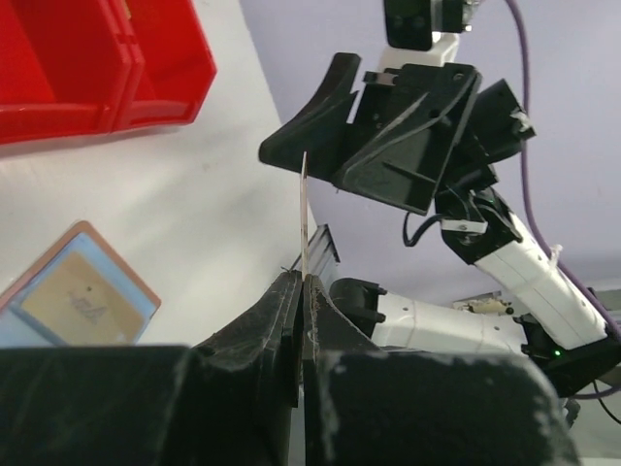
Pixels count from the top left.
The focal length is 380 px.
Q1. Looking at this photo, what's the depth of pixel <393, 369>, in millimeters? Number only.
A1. 33

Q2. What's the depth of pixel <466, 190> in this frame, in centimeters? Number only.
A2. 34.3

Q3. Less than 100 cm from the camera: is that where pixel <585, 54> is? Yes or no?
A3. yes

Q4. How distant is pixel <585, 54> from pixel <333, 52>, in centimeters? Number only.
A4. 39.9

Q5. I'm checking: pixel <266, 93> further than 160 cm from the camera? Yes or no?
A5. no

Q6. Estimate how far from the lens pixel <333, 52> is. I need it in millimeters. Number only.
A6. 663

